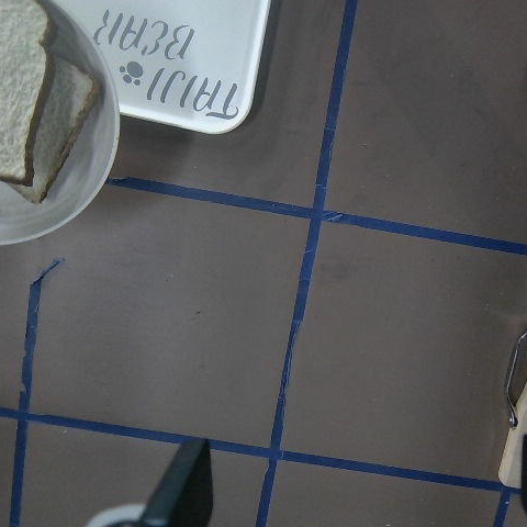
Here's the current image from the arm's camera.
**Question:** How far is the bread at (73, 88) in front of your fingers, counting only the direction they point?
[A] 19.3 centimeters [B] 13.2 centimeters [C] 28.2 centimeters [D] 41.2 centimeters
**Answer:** A

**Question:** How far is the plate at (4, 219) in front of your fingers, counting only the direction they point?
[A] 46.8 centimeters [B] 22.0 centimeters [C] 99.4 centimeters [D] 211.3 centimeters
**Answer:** B

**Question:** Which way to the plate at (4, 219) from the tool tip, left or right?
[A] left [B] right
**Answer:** A

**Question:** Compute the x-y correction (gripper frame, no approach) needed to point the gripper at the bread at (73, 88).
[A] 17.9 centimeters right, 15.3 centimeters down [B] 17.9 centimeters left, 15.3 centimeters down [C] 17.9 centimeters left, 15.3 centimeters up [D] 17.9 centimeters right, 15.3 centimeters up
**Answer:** C

